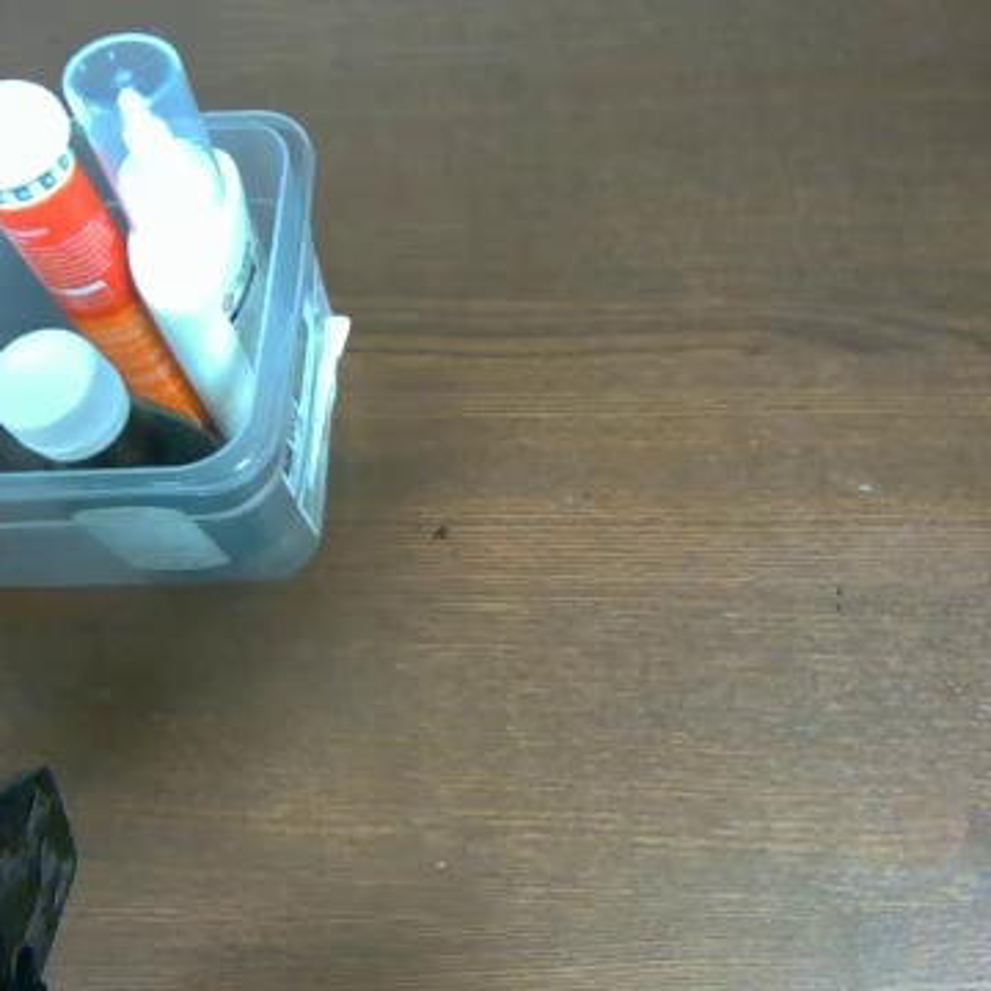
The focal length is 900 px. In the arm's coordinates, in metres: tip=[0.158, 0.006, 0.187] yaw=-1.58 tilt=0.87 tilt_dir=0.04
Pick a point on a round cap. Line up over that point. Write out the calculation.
Round cap: pixel (56, 395)
Going straight down, the gripper lands at: (533, 885)
Error right in the picture ≈ -0.117 m
Error up in the picture ≈ 0.108 m
Picture right, in the arm's axes = (cos(yaw), sin(yaw)) = (cos(-1.58), sin(-1.58)) = (-0.009, -1.000)
Picture up, in the arm's axes = (-sin(yaw), cos(yaw)) = (1.000, -0.009)
Move = error right · picture right + error up · picture up = -0.117 · (-0.009, -1.000) + 0.108 · (1.000, -0.009) = (0.109, 0.116) m
Goal = tip + move = (0.158, 0.006) + (0.109, 0.116) = (0.267, 0.122) m
Length of the move = √(0.109² + 0.116²) = 0.159 m
Lined up before moving (within 0.02 m)? 0.159 ≥ 0.02, so no
